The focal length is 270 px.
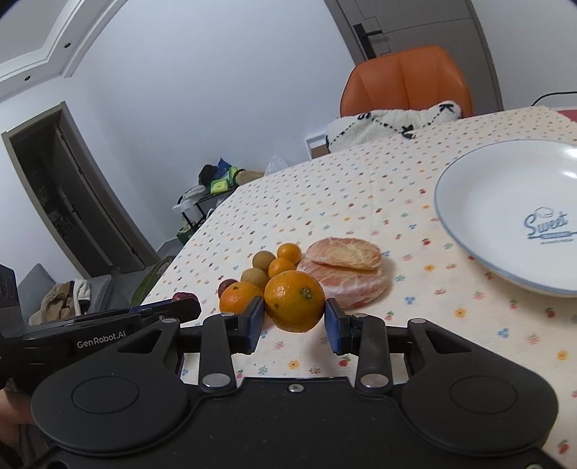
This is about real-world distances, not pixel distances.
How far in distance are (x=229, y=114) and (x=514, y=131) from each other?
1.79m

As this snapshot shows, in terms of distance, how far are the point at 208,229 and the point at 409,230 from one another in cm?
35.4

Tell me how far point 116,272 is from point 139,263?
73.4cm

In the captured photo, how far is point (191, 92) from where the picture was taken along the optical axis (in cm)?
165.4

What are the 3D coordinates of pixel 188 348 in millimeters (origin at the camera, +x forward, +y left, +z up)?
(88, 40, -40)

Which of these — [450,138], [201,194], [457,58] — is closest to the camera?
[450,138]

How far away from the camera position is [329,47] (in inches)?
52.22

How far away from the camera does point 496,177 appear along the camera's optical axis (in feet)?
0.68

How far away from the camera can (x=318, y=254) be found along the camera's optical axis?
226 millimetres

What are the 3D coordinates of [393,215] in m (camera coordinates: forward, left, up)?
(0.268, -0.101, 0.024)

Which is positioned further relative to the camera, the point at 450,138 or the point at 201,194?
the point at 201,194

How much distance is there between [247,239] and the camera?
0.37 m

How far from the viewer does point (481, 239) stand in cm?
17.4

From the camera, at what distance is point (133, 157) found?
6.891 feet

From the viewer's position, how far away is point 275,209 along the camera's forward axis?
0.41 meters

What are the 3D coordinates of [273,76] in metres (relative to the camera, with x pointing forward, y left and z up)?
(1.509, 0.150, 1.046)

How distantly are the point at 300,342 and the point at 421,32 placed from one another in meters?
1.75

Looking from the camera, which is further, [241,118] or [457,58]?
[241,118]

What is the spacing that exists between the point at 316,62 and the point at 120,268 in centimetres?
310.3

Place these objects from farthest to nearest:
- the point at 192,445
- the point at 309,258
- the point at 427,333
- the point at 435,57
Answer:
the point at 435,57, the point at 309,258, the point at 427,333, the point at 192,445

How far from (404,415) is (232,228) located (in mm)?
405

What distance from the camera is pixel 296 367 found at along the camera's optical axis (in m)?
0.17
